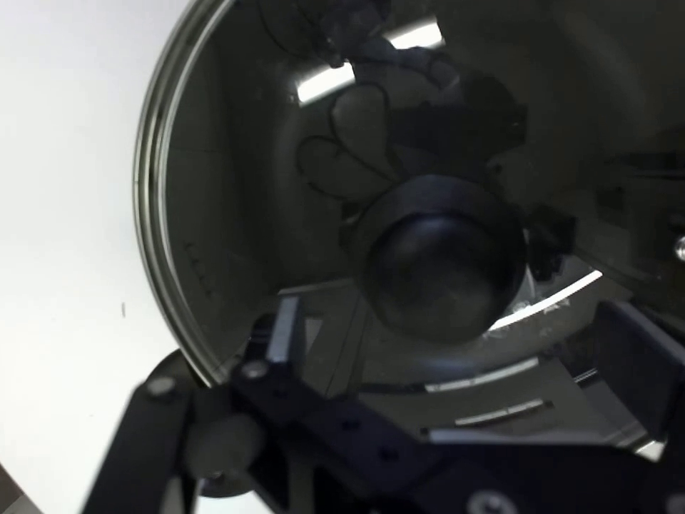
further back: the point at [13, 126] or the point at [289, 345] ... the point at [13, 126]
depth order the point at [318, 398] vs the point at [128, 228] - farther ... the point at [128, 228]
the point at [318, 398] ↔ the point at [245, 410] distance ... 0.017 metres
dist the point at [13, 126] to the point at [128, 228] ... 0.102 metres
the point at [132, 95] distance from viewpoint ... 0.336 metres
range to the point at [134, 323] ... 0.397 metres
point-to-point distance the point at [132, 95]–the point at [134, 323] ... 0.166 metres
